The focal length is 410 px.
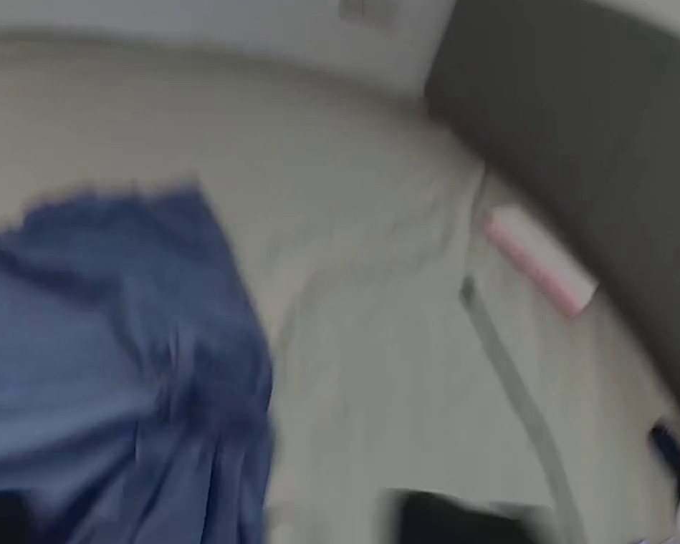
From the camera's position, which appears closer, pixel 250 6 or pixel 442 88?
pixel 250 6

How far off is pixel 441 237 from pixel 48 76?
0.736 metres

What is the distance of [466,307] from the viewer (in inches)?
17.35

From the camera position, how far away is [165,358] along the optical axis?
0.237m

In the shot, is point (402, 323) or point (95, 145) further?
point (95, 145)

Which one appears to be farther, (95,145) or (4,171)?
(95,145)

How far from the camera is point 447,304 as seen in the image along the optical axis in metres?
0.430

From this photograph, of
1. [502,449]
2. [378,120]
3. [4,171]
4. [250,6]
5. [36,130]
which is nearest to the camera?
[502,449]

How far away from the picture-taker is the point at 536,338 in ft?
1.496

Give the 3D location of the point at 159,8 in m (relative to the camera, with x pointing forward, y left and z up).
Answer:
(0.904, 0.433, 0.750)

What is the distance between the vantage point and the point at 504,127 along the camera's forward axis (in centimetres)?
92.2

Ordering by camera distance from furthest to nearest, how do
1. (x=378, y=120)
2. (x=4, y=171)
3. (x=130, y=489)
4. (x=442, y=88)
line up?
(x=442, y=88) > (x=378, y=120) > (x=4, y=171) > (x=130, y=489)

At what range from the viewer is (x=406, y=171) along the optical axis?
68.0cm

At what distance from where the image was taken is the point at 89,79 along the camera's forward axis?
0.597 metres

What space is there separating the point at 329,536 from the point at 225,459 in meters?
0.078

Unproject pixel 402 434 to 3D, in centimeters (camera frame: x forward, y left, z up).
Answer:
(28.4, -5.0, -11.5)

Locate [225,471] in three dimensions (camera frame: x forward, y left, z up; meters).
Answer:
(0.208, 0.061, -0.115)

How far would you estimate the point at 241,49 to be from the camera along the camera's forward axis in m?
1.052

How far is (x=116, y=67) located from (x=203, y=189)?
0.508m

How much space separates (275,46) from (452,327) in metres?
1.021

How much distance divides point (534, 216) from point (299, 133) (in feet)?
1.608

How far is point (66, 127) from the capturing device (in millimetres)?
443

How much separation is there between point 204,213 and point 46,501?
0.274 meters
